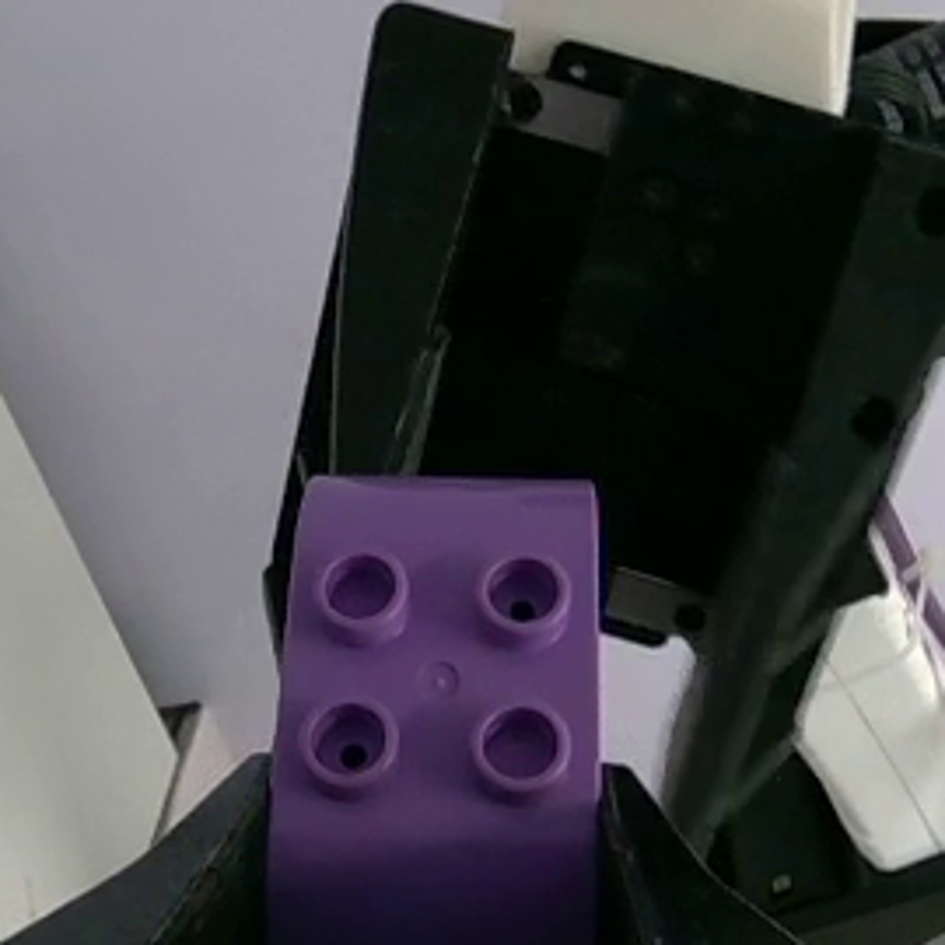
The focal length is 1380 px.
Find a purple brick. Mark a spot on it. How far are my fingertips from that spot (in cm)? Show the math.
Where the fingertips would meet: at (437, 781), depth ≈ 14.9 cm
Purple brick: at (432, 887), depth ≈ 12.4 cm
Ahead = object depth - fingertip depth = 12.4 - 14.9 = -2.5 cm
Right of the fingertips ≈ 0.0 cm
Down from the fingertips ≈ 0.7 cm
Straight-line distance = √(ahead² + right² + down²) = √((-2.5)² + 0.0² + 0.7²) = 2.6 cm
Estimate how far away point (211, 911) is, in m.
0.11
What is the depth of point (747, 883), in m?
0.54
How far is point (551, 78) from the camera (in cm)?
21.4
